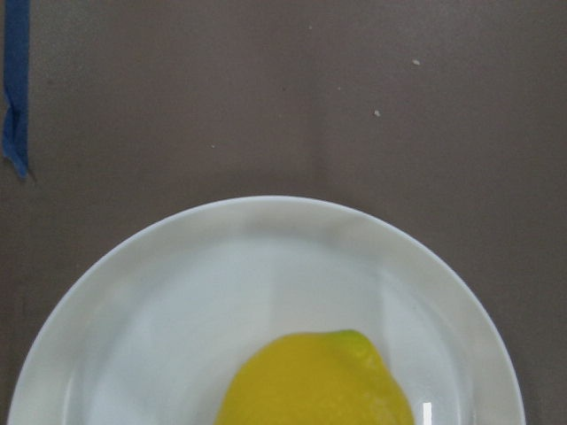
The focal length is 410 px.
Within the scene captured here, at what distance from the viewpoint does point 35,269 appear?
0.162 metres

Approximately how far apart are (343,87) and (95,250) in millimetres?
120

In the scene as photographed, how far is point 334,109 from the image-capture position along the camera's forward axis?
0.559 feet

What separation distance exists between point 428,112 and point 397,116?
0.013 m

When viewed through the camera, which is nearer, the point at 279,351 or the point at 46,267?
the point at 279,351

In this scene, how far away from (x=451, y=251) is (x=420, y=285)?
2.4 cm

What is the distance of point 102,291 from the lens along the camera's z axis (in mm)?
148

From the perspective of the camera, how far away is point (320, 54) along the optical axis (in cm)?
17.1

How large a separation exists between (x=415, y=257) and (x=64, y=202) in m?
0.138

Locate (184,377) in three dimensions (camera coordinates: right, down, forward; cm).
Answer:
(-3.9, 6.3, 16.0)

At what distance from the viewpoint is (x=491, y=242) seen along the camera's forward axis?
0.172m

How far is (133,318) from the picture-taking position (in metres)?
0.157

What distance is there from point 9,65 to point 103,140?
0.048 meters

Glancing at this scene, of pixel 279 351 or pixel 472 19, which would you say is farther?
pixel 472 19

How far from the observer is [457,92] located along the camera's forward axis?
17.4 centimetres

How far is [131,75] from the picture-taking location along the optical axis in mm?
167

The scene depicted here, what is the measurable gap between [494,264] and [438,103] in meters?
0.071

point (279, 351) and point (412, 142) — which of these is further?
point (412, 142)

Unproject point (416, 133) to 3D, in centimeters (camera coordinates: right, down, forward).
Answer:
(5.5, -3.4, 17.2)

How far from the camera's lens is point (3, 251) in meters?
0.162

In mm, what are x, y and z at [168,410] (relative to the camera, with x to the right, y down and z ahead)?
(-45, 76, 159)
